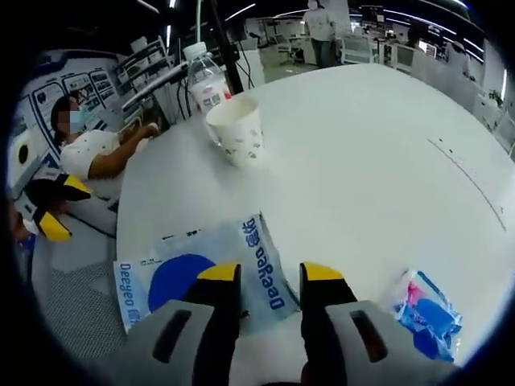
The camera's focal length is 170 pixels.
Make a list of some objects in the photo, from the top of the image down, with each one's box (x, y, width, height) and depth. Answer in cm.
1. white chair: [275, 35, 17, 28], 315.9 cm
2. clear plastic bottle: [183, 42, 49, 103], 19.0 cm
3. white paper cup: [206, 95, 59, 72], 16.5 cm
4. crumpled blue plastic wrapper: [113, 214, 186, 121], 13.9 cm

